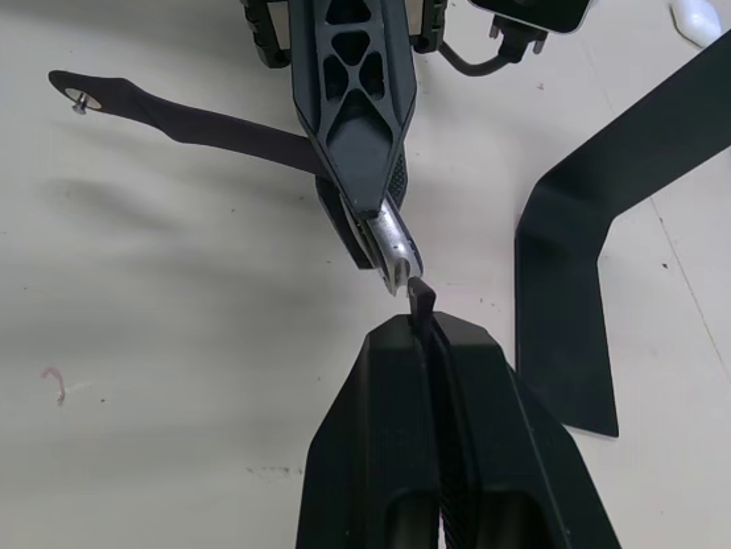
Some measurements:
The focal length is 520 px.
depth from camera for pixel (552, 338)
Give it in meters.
0.26 m from the camera.
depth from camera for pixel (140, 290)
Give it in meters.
0.19 m from the camera.
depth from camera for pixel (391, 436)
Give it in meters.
0.06 m from the camera.
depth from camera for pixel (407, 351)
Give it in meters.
0.08 m from the camera.
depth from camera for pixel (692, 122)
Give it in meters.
0.23 m from the camera.
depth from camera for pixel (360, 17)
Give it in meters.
0.12 m from the camera.
